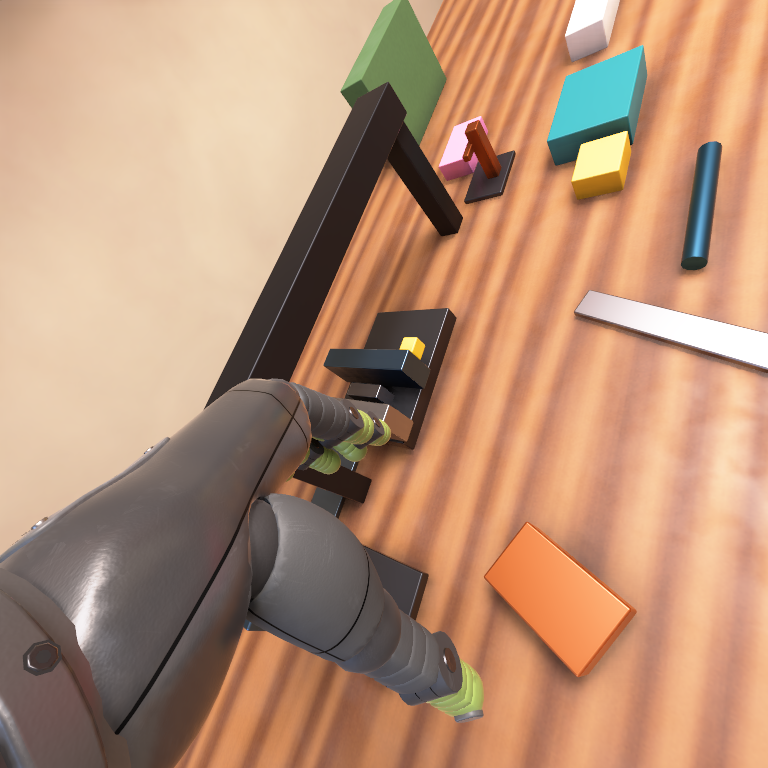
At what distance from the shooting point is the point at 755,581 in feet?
0.890

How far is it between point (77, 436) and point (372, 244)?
70.8 centimetres

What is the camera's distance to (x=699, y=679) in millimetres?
267

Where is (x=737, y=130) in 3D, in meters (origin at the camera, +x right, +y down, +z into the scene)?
(0.358, -0.257, 0.417)

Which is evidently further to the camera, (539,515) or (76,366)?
(76,366)

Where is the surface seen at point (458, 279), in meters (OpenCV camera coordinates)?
(0.101, -0.142, 0.557)

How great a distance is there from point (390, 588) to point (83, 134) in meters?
1.003

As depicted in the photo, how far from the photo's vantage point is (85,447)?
84.8cm

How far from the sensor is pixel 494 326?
19.18 inches

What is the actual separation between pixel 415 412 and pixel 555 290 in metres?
0.208

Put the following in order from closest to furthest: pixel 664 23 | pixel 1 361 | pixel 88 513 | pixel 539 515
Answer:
1. pixel 88 513
2. pixel 539 515
3. pixel 664 23
4. pixel 1 361

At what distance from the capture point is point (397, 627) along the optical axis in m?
0.114

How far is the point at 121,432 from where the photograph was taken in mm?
896

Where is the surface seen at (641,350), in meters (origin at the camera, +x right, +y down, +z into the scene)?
(0.236, -0.031, 0.378)

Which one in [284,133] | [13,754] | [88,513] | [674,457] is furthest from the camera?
[284,133]

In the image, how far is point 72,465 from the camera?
0.834 meters

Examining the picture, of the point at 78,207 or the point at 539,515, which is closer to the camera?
the point at 539,515

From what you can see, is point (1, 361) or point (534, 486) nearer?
point (534, 486)

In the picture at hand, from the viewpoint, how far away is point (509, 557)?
33.7 cm

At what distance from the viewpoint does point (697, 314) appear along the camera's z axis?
0.363m

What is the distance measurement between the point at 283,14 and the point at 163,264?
0.795 meters

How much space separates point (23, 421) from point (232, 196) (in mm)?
680

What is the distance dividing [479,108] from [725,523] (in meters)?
0.715
